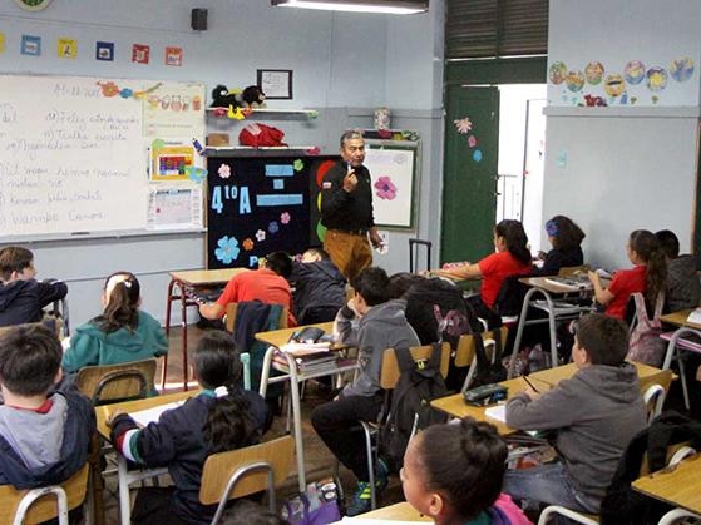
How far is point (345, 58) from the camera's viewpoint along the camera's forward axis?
28.3 feet

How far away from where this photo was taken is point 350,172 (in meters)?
6.69

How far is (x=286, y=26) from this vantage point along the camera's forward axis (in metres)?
8.22

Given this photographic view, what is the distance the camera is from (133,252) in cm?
760

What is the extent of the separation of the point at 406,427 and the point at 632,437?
107 cm

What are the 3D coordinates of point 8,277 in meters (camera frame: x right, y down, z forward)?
(-1.85, 0.08, 4.95)

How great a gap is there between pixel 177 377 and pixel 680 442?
405 cm

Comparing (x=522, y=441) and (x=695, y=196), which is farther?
(x=695, y=196)

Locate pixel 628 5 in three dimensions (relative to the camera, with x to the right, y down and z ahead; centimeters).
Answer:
(203, -188, 679)

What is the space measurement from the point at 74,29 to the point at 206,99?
123cm

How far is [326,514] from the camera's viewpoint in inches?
120

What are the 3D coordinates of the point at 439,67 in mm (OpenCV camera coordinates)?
(818, -1799, 8514)

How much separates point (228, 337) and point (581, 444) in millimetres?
1293

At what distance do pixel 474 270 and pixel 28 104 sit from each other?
11.4 feet

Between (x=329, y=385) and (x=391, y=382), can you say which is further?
(x=329, y=385)

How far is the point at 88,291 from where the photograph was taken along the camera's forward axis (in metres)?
7.35

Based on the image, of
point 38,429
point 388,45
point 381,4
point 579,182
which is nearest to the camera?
point 38,429

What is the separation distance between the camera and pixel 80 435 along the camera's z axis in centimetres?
283

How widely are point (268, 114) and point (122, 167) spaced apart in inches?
58.5

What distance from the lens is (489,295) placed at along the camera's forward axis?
21.4 ft

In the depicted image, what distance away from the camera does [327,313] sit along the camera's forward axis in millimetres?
5643

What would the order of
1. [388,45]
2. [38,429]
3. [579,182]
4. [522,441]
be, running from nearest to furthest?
[38,429]
[522,441]
[579,182]
[388,45]

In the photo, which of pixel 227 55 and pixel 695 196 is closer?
pixel 695 196
